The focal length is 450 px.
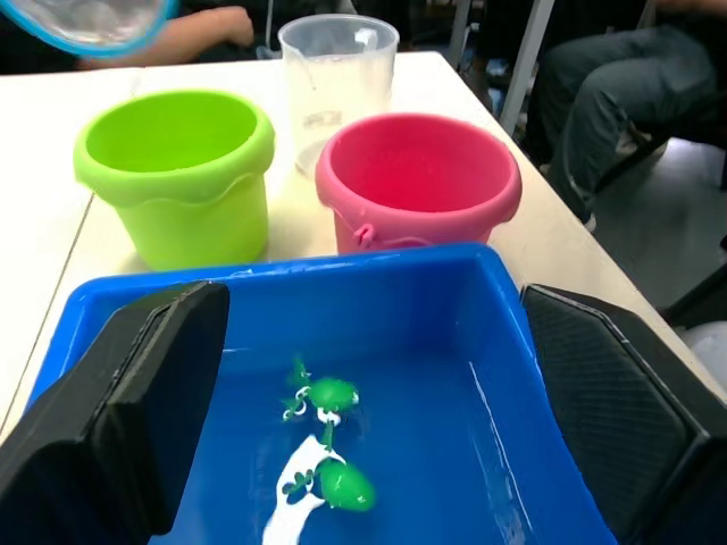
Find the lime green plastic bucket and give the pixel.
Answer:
(180,170)

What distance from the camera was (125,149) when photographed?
28.5 centimetres

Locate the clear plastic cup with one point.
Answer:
(339,70)

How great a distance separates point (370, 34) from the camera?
353 mm

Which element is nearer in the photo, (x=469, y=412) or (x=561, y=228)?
(x=469, y=412)

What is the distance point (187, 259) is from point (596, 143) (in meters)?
1.00

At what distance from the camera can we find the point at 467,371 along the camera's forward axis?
0.23m

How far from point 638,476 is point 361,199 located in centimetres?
16.2

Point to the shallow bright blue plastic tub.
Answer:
(375, 298)

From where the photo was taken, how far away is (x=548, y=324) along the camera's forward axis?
8.6cm

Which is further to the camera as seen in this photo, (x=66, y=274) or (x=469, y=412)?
(x=66, y=274)

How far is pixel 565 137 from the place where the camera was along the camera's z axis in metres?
1.03

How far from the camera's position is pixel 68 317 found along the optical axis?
0.586ft

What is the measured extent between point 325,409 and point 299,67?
0.820ft

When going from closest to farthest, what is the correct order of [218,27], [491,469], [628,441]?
[628,441], [491,469], [218,27]

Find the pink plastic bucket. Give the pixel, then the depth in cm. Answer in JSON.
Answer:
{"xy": [419, 181], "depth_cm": 29.6}

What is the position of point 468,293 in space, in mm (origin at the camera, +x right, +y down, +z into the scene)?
(50, 8, 209)

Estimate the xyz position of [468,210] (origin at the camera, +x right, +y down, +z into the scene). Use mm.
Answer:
(48, -30, 202)

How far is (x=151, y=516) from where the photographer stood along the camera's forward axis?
63mm

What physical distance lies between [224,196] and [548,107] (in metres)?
1.11

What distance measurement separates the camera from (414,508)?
18.2 cm
